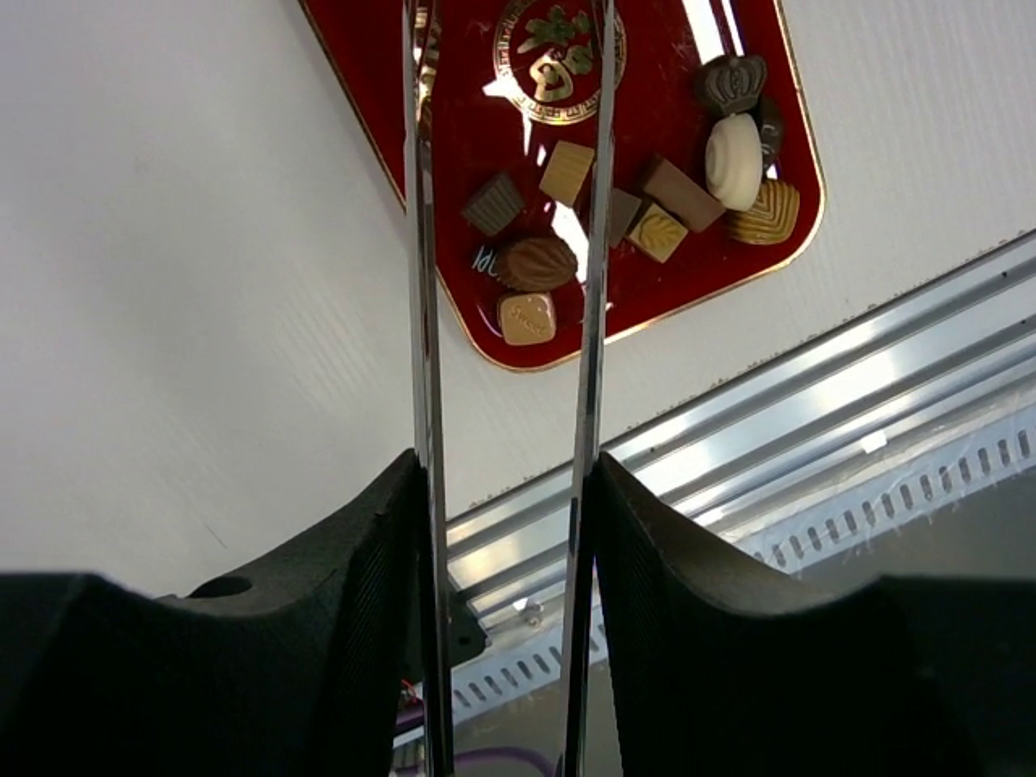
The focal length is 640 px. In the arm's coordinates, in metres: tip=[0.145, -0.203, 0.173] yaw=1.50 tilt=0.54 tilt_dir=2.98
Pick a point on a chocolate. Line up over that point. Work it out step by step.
Chocolate: pixel (667, 185)
Where the gripper would land: (491, 318)
Error right in the image ≈ 0.073 m
Error up in the image ≈ 0.059 m
Image right, in the arm's axes = (cos(yaw), sin(yaw)) = (cos(1.50), sin(1.50)) = (0.071, 0.997)
Image up, in the arm's axes = (-sin(yaw), cos(yaw)) = (-0.997, 0.071)
Move = error right · image right + error up · image up = 0.073 · (0.071, 0.997) + 0.059 · (-0.997, 0.071) = (-0.054, 0.077) m
New position = tip + move = (0.145, -0.203) + (-0.054, 0.077) = (0.091, -0.126) m
Distance to move = √((-0.054)² + 0.077²) = 0.094 m
Lined up to begin with (within 0.02 m)? 0.094 ≥ 0.02, so no
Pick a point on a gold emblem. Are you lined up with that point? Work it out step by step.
Gold emblem: pixel (544, 57)
Where the gripper would land: (491, 318)
Error right in the image ≈ 0.022 m
Error up in the image ≈ 0.109 m
Image right, in the arm's axes = (cos(yaw), sin(yaw)) = (cos(1.50), sin(1.50)) = (0.071, 0.997)
Image up, in the arm's axes = (-sin(yaw), cos(yaw)) = (-0.997, 0.071)
Move = error right · image right + error up · image up = 0.022 · (0.071, 0.997) + 0.109 · (-0.997, 0.071) = (-0.107, 0.030) m
New position = tip + move = (0.145, -0.203) + (-0.107, 0.030) = (0.038, -0.173) m
Distance to move = √((-0.107)² + 0.030²) = 0.111 m
Lined up (within 0.02 m)? 0.111 ≥ 0.02, so no
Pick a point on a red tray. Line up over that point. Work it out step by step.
Red tray: pixel (483, 136)
Where the gripper would land: (491, 318)
Error right in the image ≈ -0.003 m
Error up in the image ≈ 0.079 m
Image right, in the arm's axes = (cos(yaw), sin(yaw)) = (cos(1.50), sin(1.50)) = (0.071, 0.997)
Image up, in the arm's axes = (-sin(yaw), cos(yaw)) = (-0.997, 0.071)
Move = error right · image right + error up · image up = -0.003 · (0.071, 0.997) + 0.079 · (-0.997, 0.071) = (-0.079, 0.003) m
New position = tip + move = (0.145, -0.203) + (-0.079, 0.003) = (0.066, -0.200) m
Distance to move = √((-0.079)² + 0.003²) = 0.079 m
Lined up to begin with (within 0.02 m)? 0.079 ≥ 0.02, so no
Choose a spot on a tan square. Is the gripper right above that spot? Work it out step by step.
Tan square: pixel (656, 233)
Where the gripper would land: (491, 318)
Error right in the image ≈ 0.070 m
Error up in the image ≈ 0.039 m
Image right, in the arm's axes = (cos(yaw), sin(yaw)) = (cos(1.50), sin(1.50)) = (0.071, 0.997)
Image up, in the arm's axes = (-sin(yaw), cos(yaw)) = (-0.997, 0.071)
Move = error right · image right + error up · image up = 0.070 · (0.071, 0.997) + 0.039 · (-0.997, 0.071) = (-0.034, 0.073) m
New position = tip + move = (0.145, -0.203) + (-0.034, 0.073) = (0.111, -0.130) m
Distance to move = √((-0.034)² + 0.073²) = 0.081 m
Lined up (within 0.02 m)? 0.081 ≥ 0.02, so no
